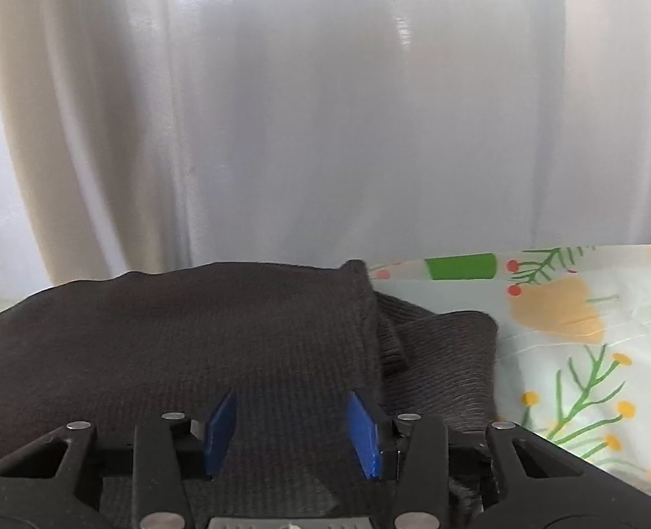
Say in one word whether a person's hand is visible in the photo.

No

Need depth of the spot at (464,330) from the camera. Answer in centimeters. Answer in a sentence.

The estimated depth of the spot at (464,330) from the camera is 22.6 centimetres.

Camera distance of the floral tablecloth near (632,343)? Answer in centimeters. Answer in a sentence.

Seen from the camera, the floral tablecloth near (632,343) lies at a depth of 21.6 centimetres.

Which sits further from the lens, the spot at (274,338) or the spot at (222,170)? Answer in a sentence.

Of the spot at (222,170) and the spot at (274,338), the camera is farther from the spot at (222,170).

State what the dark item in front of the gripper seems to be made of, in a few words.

Ribbed or knitted fabric

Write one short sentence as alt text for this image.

A robot gripper with blue-tipped fingers is poised in front of a dark folded cloth on a patterned table covering, with a pale curtain behind.

